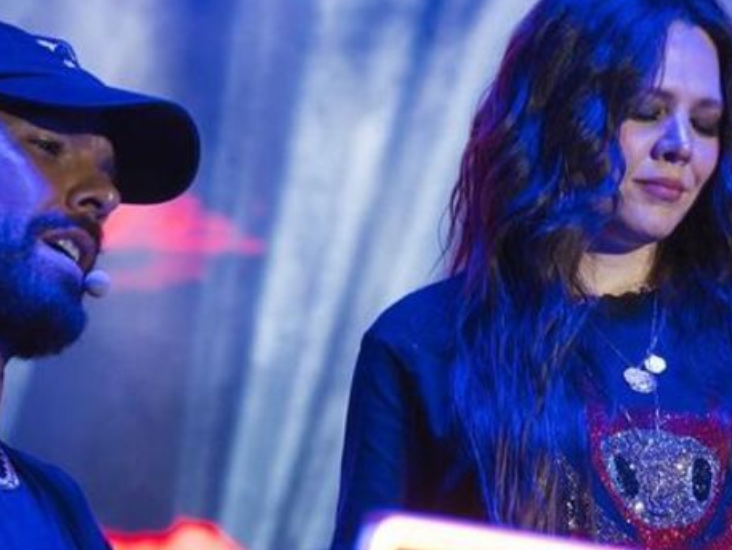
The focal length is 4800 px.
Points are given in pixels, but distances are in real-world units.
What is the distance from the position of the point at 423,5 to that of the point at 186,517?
4.67 feet

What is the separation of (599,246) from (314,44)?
17.9ft

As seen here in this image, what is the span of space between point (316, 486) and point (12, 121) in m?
6.15

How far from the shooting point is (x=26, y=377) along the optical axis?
1063 cm

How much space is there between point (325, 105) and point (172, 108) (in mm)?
6192

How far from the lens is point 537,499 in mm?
5221

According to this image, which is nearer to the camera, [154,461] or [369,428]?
[369,428]

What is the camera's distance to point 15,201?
4.88 metres

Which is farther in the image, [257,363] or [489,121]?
[257,363]

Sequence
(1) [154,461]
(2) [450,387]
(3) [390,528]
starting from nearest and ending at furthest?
(3) [390,528]
(2) [450,387]
(1) [154,461]

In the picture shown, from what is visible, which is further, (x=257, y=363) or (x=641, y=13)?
(x=257, y=363)

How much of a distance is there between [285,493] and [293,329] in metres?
0.40

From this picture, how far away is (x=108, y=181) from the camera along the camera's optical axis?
5.09m

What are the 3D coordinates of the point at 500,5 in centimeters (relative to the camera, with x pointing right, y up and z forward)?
(32, 65, 1159)

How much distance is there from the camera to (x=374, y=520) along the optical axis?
97.3 inches

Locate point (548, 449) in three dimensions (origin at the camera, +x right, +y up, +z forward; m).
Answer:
(0.20, -0.19, 5.29)

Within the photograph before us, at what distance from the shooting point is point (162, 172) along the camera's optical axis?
17.3 feet

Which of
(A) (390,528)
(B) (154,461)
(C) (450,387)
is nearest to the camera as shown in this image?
(A) (390,528)

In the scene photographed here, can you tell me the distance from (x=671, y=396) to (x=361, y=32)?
5928 millimetres

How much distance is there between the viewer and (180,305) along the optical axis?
11.0 metres

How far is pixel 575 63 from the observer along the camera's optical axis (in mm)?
5891

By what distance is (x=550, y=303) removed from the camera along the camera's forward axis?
5642mm

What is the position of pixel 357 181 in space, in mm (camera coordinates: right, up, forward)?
(-19, 218, 11296)
